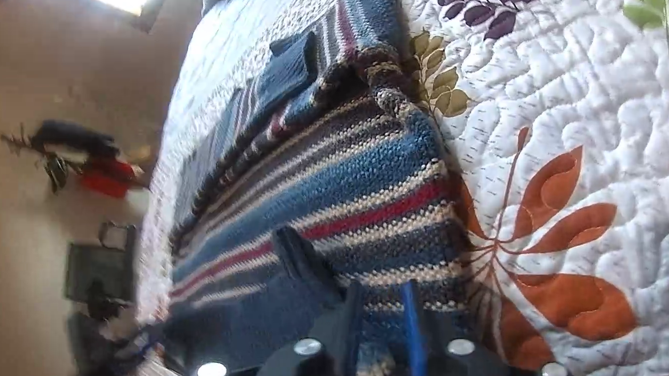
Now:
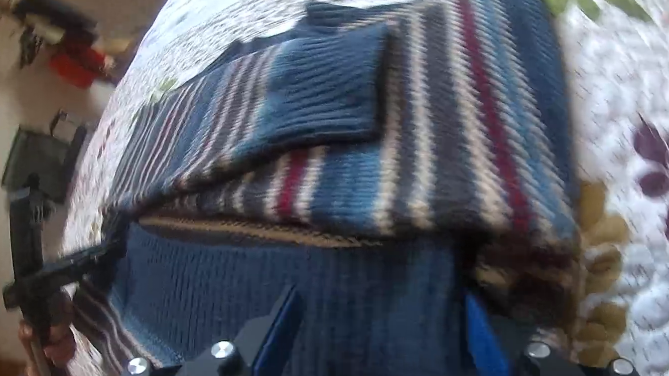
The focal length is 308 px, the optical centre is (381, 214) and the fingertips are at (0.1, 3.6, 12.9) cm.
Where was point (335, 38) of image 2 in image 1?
[286, 52]
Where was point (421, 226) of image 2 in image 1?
[326, 89]
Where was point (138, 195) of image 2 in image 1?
[196, 196]
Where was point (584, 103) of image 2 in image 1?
[411, 5]
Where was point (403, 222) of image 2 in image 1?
[319, 93]
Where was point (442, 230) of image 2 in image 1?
[336, 83]
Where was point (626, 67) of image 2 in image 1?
out of view
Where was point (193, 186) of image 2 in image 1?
[229, 160]
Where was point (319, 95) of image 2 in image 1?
[284, 79]
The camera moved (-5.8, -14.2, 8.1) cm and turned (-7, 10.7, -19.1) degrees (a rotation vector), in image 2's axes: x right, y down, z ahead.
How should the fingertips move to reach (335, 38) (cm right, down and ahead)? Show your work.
In image 1: (286, 52)
Lens distortion: too large to triangulate
Depth ≈ 18.9 cm
Right of the camera ≈ -3.3 cm
Down from the camera ≈ -12.4 cm
Offset = (right, down, depth) - fingertips = (-3.3, -12.4, 18.9) - (0.1, 3.6, 12.9) = (-3.4, -16.0, 6.0) cm
Between the fingers? no
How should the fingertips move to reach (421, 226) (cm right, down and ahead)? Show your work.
In image 1: (326, 89)
Lens distortion: too large to triangulate
Depth ≈ 11.8 cm
Right of the camera = (x - centre x) × depth / focal length = (421 - 381) × 11.8 / 308 = 1.5 cm
Down from the camera = (y - centre y) × depth / focal length = (226 - 214) × 11.8 / 308 = 0.5 cm
Offset = (right, down, depth) - fingertips = (1.5, 0.5, 11.8) - (0.1, 3.6, 12.9) = (1.4, -3.1, -1.1) cm
Between the fingers? no
